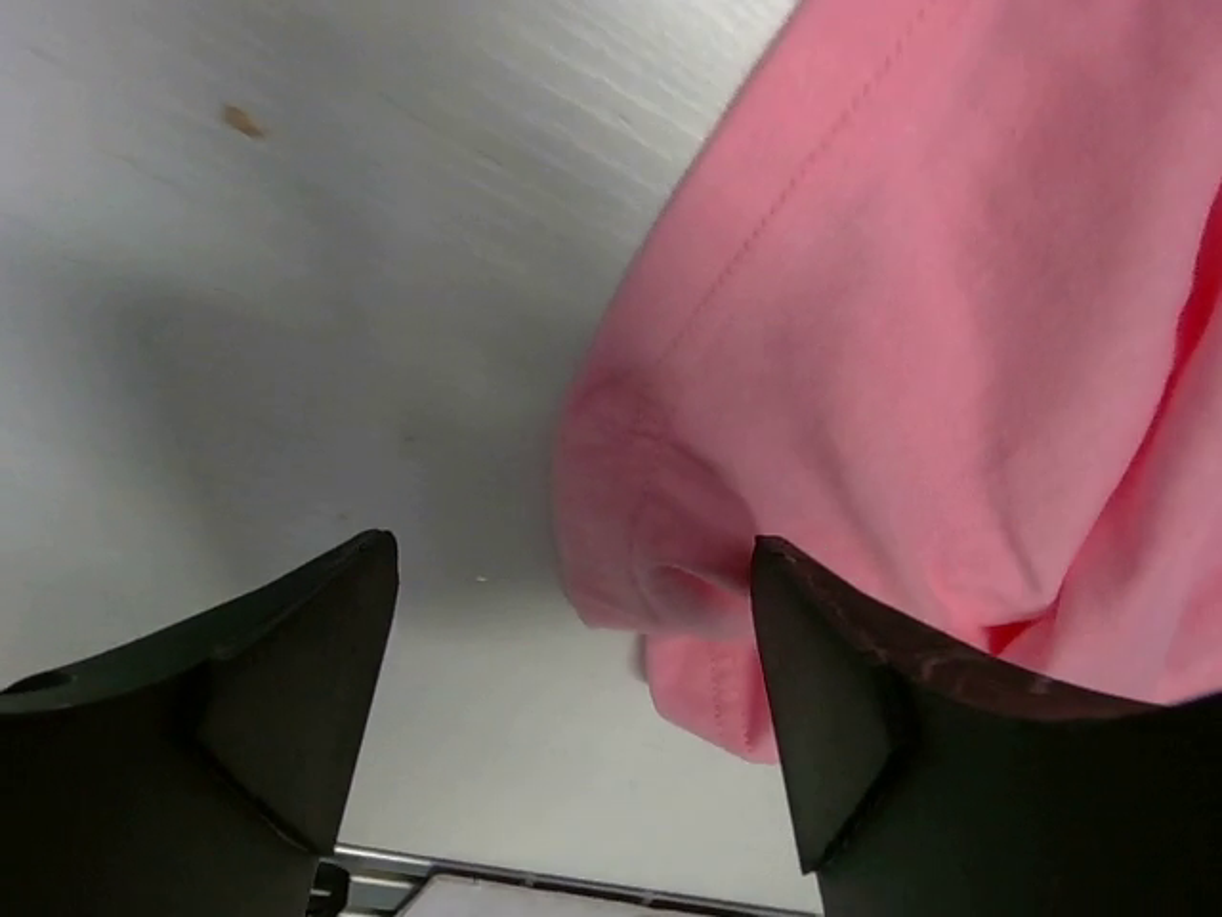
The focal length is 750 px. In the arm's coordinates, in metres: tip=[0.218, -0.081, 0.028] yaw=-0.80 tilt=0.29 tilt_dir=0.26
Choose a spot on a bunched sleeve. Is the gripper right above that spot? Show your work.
Bunched sleeve: pixel (659, 575)
Spot straight below the gripper: (560, 495)
Error right in the image: about 0.022 m
Error up in the image: about -0.023 m
Image right, in the arm's axes = (cos(yaw), sin(yaw)) = (cos(-0.80), sin(-0.80)) = (0.697, -0.717)
Image up, in the arm's axes = (-sin(yaw), cos(yaw)) = (0.717, 0.697)
Move = error right * image right + error up * image up = 0.022 * (0.697, -0.717) + (-0.023) * (0.717, 0.697) = (-0.001, -0.032) m
Target = tip + move = (0.218, -0.081) + (-0.001, -0.032) = (0.217, -0.113) m
Distance to move = sqrt((-0.001)^2 + (-0.032)^2) = 0.032 m
Lined up (within 0.02 m)? 0.032 >= 0.02, so no
